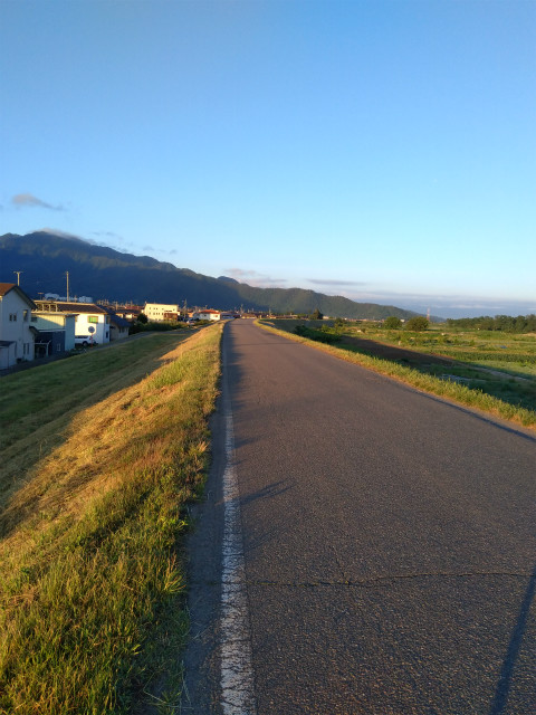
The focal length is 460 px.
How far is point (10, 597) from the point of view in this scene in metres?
3.00

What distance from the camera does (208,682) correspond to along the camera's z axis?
235 cm

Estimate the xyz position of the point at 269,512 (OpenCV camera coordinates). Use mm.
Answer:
(16, 1500, 4426)

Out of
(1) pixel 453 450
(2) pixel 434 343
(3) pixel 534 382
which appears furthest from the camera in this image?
(2) pixel 434 343

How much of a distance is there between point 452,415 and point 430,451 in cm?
308

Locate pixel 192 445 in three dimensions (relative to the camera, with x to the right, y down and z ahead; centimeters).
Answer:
(-105, 122, 634)

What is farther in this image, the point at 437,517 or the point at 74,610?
the point at 437,517

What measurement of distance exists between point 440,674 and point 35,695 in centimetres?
202

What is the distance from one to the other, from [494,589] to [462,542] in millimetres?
668

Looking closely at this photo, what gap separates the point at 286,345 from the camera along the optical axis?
30.2m

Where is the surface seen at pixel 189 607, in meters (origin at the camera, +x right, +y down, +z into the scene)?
(-0.51, 1.61, 2.94)

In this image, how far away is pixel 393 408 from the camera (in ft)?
31.9

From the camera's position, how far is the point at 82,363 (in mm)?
30734

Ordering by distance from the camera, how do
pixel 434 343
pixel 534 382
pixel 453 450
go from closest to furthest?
pixel 453 450 → pixel 534 382 → pixel 434 343

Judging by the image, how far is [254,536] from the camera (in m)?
3.91

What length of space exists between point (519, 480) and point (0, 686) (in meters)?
5.31

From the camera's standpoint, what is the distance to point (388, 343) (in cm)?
6550

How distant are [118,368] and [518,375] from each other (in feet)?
97.1

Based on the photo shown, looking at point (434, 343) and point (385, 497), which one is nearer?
point (385, 497)

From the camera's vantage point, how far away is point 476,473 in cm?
562

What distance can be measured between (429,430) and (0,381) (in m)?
26.0

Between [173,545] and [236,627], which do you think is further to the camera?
[173,545]

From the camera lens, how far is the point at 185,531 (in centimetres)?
394
